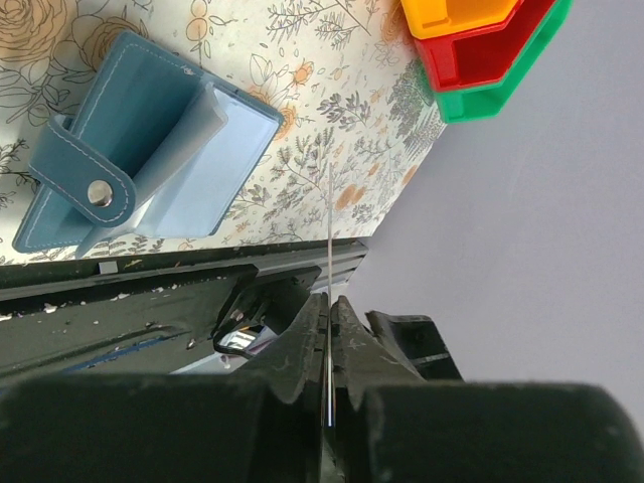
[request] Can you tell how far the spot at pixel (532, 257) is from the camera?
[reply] 69.0 cm, roughly.
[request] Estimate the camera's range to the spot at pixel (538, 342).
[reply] Somewhere near 69.2 cm.
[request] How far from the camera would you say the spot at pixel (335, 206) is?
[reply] Its depth is about 52.1 cm.
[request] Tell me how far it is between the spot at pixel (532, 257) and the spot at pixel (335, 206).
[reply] Approximately 37.3 cm.
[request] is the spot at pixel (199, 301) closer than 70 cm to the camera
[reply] yep
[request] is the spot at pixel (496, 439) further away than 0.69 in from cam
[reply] yep
